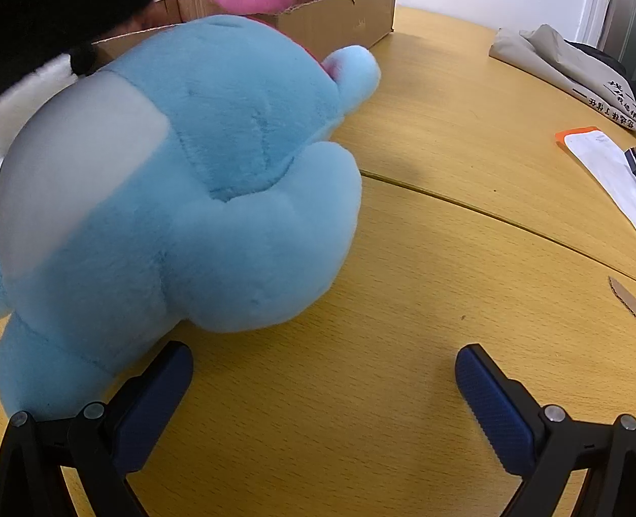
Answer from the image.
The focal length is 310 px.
The point at (x=176, y=119) is at a depth of 3.1 in.
Along the camera's viewing axis, the point at (x=149, y=393) is 2.9 in out.
By my estimate, the point at (x=366, y=109) is 8.6 in from the camera.
In this photo, of the point at (x=305, y=244) and the point at (x=584, y=205), the more distant one is the point at (x=584, y=205).
